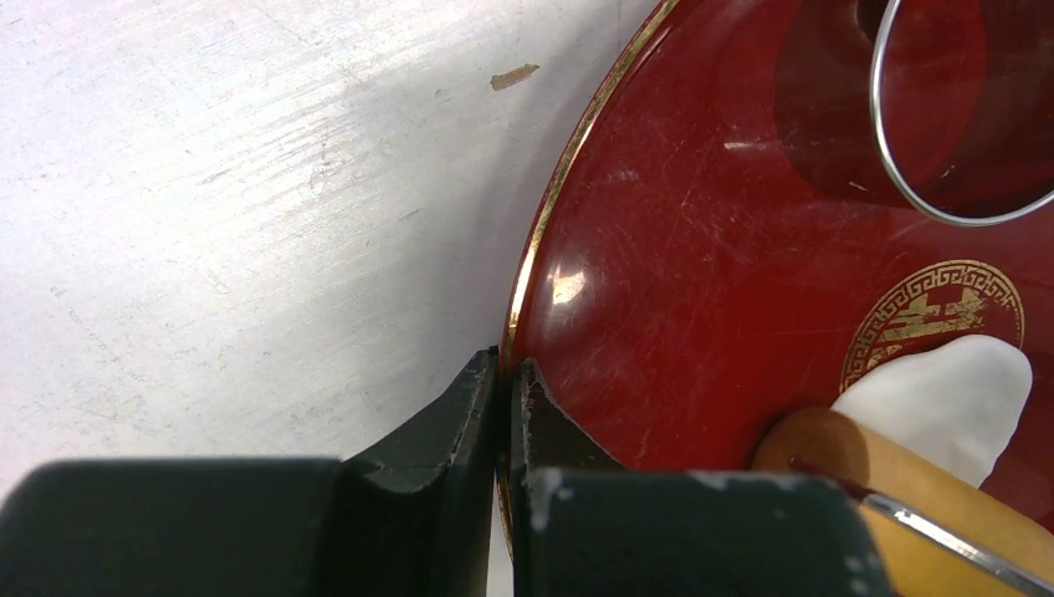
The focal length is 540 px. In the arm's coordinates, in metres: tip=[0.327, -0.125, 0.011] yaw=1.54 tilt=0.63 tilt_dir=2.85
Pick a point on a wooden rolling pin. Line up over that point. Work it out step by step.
Wooden rolling pin: pixel (818, 435)
Going straight down, the gripper lands at: (503, 361)
Offset right in the picture ≈ 0.098 m
Offset up in the picture ≈ -0.029 m
Picture right, in the arm's axes = (cos(yaw), sin(yaw)) = (cos(1.54), sin(1.54)) = (0.031, 1.000)
Picture up, in the arm's axes = (-sin(yaw), cos(yaw)) = (-1.000, 0.031)
Move = offset right · picture right + offset up · picture up = 0.098 · (0.031, 1.000) + (-0.029) · (-1.000, 0.031) = (0.032, 0.097) m
New position = tip + move = (0.327, -0.125) + (0.032, 0.097) = (0.359, -0.028) m
Distance to move = √(0.032² + 0.097²) = 0.102 m
Lined up before moving (within 0.02 m)? 0.102 ≥ 0.02, so no
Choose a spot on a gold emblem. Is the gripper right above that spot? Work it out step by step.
Gold emblem: pixel (956, 299)
Going straight down, the gripper lands at: (503, 361)
Offset right in the picture ≈ 0.152 m
Offset up in the picture ≈ 0.011 m
Picture right, in the arm's axes = (cos(yaw), sin(yaw)) = (cos(1.54), sin(1.54)) = (0.031, 1.000)
Picture up, in the arm's axes = (-sin(yaw), cos(yaw)) = (-1.000, 0.031)
Move = offset right · picture right + offset up · picture up = 0.152 · (0.031, 1.000) + 0.011 · (-1.000, 0.031) = (-0.006, 0.152) m
New position = tip + move = (0.327, -0.125) + (-0.006, 0.152) = (0.321, 0.027) m
Distance to move = √((-0.006)² + 0.152²) = 0.152 m
Lined up (within 0.02 m)? 0.152 ≥ 0.02, so no
